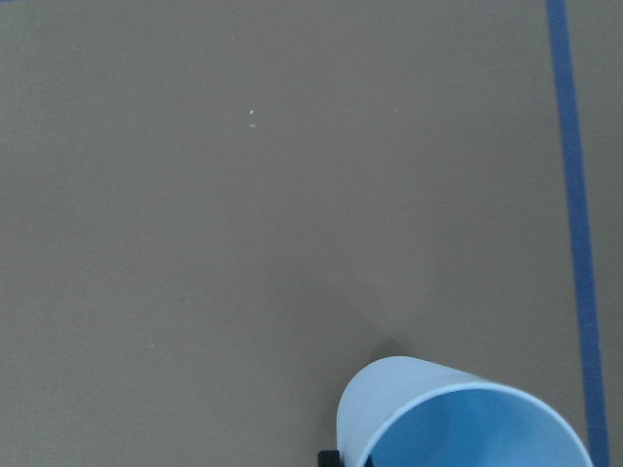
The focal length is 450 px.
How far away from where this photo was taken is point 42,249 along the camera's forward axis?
0.733 feet

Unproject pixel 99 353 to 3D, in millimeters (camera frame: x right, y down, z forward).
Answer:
(-104, 58, 221)

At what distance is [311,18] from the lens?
0.755 ft

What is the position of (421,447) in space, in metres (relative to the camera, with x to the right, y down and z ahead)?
(0.053, 0.102, 0.217)

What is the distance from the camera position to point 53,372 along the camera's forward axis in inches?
8.69

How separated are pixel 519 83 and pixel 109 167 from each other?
0.694 ft

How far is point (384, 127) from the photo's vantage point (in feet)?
0.748

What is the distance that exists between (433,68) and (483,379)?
0.513 ft

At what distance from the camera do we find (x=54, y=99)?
0.227 metres

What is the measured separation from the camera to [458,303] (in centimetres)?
22.4

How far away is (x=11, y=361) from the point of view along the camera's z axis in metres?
0.221

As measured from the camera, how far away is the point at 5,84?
227mm

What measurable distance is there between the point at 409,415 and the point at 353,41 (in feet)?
0.619

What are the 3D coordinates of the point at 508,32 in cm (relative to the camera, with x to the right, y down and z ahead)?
(10.1, -10.4, 23.1)

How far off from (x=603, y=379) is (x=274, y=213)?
183 mm

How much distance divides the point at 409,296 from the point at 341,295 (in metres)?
0.034

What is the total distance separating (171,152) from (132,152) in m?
0.019

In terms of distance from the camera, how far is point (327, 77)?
0.229 m
